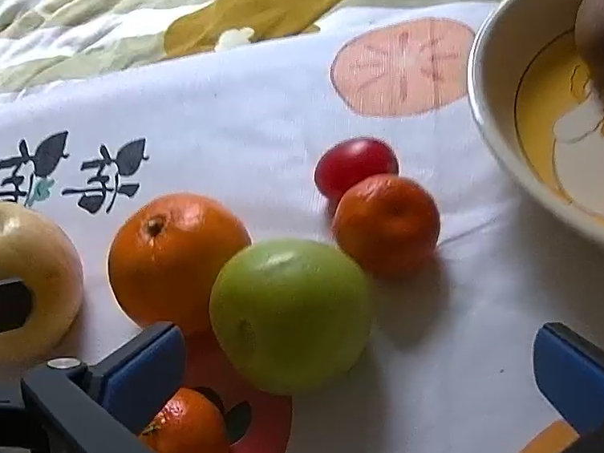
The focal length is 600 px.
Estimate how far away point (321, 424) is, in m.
0.20
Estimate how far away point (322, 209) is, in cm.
26.2
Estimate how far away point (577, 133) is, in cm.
25.1
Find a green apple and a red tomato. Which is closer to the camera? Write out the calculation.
Green apple: pixel (290, 305), depth ≈ 18.3 cm
Red tomato: pixel (353, 160), depth ≈ 24.7 cm
Compare the depths: 18.3 < 24.7
Closer: green apple
